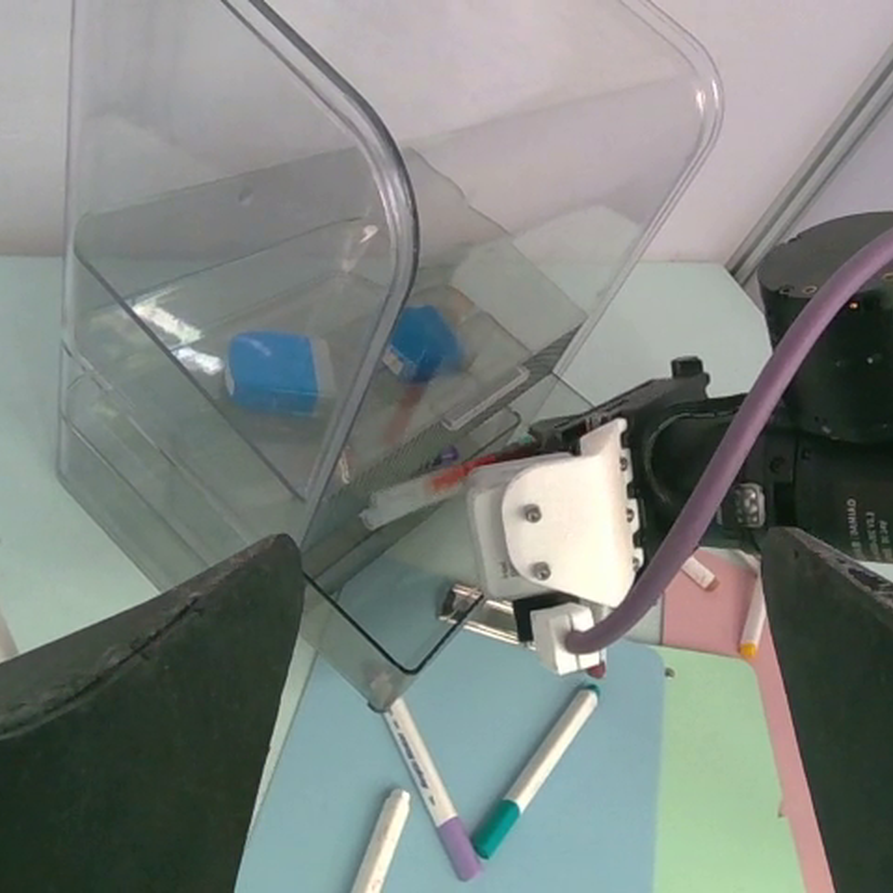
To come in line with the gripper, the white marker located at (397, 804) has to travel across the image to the right.
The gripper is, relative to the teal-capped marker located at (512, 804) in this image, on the right.
